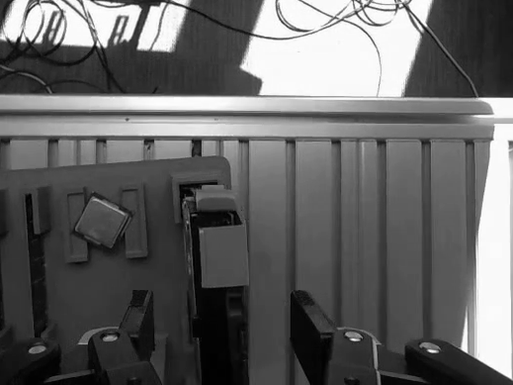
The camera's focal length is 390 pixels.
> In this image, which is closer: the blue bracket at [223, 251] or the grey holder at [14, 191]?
blue bracket
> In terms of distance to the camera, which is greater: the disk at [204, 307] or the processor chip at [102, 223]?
processor chip
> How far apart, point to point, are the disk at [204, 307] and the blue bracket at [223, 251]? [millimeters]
26
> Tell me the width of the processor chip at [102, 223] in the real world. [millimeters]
36
